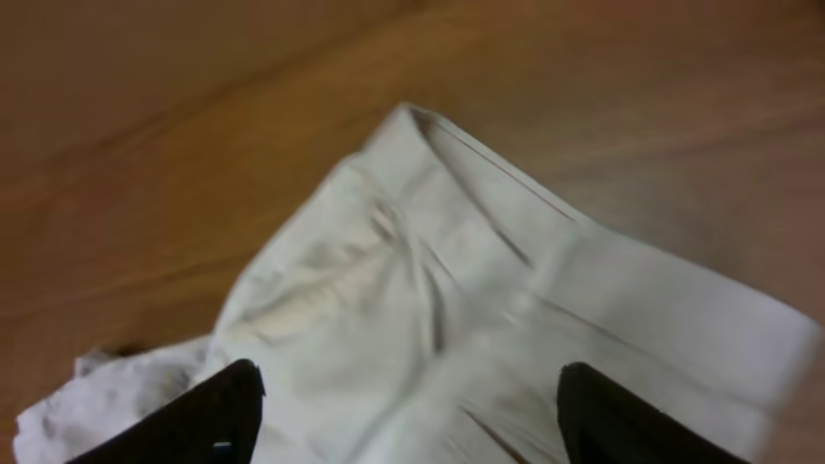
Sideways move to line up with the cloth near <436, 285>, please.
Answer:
Right: 0.017 m.
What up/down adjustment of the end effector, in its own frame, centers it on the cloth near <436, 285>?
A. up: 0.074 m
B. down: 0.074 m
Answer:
B
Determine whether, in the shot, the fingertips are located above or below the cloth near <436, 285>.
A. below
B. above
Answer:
A
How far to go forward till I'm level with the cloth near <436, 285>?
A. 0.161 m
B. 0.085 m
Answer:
A
